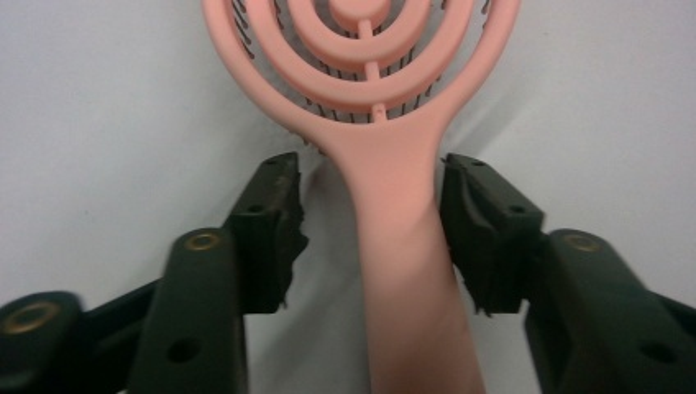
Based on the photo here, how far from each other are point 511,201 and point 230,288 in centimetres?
5.7

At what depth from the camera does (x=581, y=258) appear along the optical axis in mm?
65

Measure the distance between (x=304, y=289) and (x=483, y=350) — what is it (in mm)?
55

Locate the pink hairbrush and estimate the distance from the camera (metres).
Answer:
(386, 164), 0.082 metres

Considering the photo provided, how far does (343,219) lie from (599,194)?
0.262 ft

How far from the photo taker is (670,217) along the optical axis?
109mm

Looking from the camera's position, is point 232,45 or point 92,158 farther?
point 92,158

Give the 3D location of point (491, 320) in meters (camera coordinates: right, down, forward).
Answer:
(0.042, 0.036, 0.104)

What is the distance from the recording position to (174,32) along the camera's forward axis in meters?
0.12

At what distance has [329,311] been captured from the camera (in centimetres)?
10.5

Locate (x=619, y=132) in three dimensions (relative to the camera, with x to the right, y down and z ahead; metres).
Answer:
(0.087, -0.021, 0.113)

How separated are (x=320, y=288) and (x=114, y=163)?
0.250 feet

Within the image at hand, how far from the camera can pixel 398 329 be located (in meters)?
0.07

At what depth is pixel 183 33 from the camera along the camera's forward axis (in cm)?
11.8

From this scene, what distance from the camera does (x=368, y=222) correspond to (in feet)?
0.26

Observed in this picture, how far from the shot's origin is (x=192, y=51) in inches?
4.62

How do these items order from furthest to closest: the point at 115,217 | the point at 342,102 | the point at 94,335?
1. the point at 115,217
2. the point at 342,102
3. the point at 94,335

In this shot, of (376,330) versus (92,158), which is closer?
(376,330)
